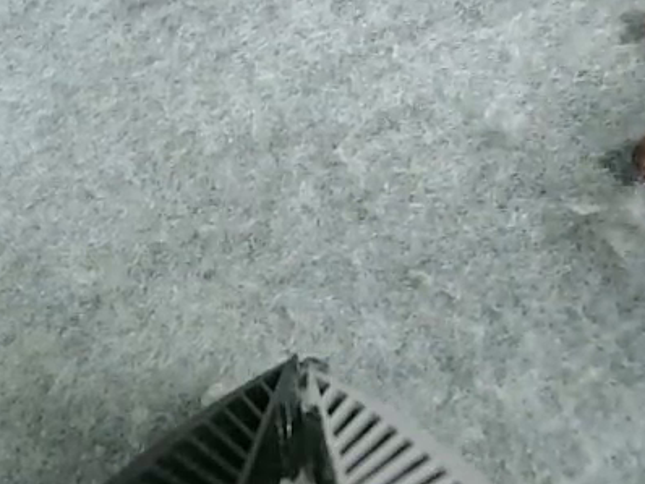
> The spot at (141, 7) farther than the spot at (563, 476) by? A rough figure will do.
124 mm
> For this image, determine the depth of the spot at (423, 201). A rough figure will do.
211 mm
> The spot at (260, 301) is how far from the camera? A rough figure will do.
208 mm
> Under 300 mm from the camera, the spot at (336, 188)?
yep
> What depth does the camera see the spot at (81, 235) at? A rough figure will do.
238 mm
> Say the depth of the spot at (146, 358). A rough figure will do.
209 mm
